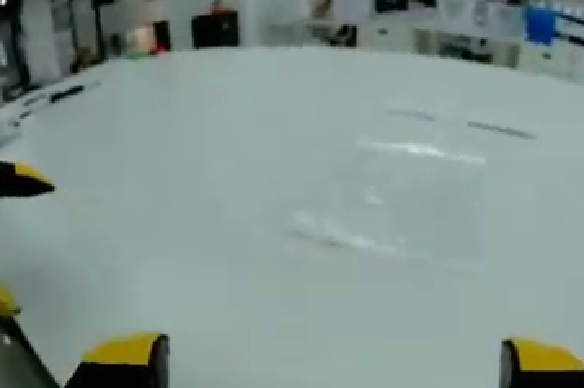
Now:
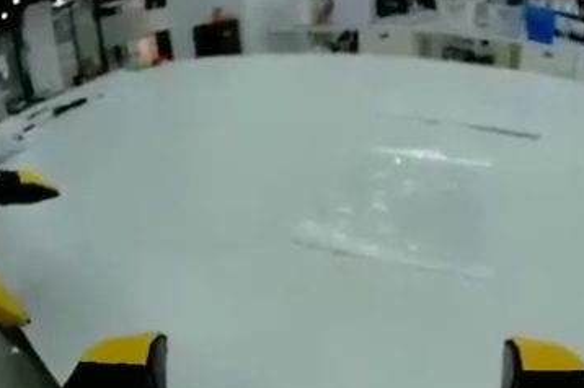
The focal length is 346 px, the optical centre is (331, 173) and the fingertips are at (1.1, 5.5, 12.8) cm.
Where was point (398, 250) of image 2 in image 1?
[392, 244]
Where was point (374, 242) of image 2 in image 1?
[368, 236]
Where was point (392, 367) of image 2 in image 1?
[384, 362]
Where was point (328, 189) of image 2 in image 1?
[322, 183]
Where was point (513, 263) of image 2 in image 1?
[505, 261]
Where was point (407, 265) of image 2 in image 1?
[400, 259]
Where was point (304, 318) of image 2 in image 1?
[297, 312]
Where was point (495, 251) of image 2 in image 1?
[488, 248]
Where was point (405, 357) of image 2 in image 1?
[397, 352]
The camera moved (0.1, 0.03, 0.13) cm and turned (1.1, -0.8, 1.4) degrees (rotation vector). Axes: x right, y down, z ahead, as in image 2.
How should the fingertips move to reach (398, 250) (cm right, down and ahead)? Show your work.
Same point in image 1: (392, 244)
Lens distortion: small
Corrected for the turn = (392, 244) rotated by (-1.1, 0.8, -1.4) degrees = (399, 250)
Disparity in x = 399 - 398 = 1 px, too small to triangulate
Depth by eye ≈ 28.5 cm
Right of the camera ≈ 5.8 cm
Down from the camera ≈ 6.6 cm
Offset = (right, down, depth) - fingertips = (5.8, 6.6, 28.5) - (1.1, 5.5, 12.8) = (4.7, 1.1, 15.7) cm
Between the fingers? no
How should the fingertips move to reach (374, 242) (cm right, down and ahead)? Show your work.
Same point in image 1: (368, 236)
Lens distortion: small
Corrected for the turn = (368, 236) rotated by (-1.1, 0.8, -1.4) degrees = (375, 242)
Disparity in x = 375 - 374 = 1 px, too small to triangulate
Depth by eye ≈ 29.8 cm
Right of the camera ≈ 3.8 cm
Down from the camera ≈ 6.1 cm
Offset = (right, down, depth) - fingertips = (3.8, 6.1, 29.8) - (1.1, 5.5, 12.8) = (2.7, 0.6, 17.0) cm
Between the fingers? no
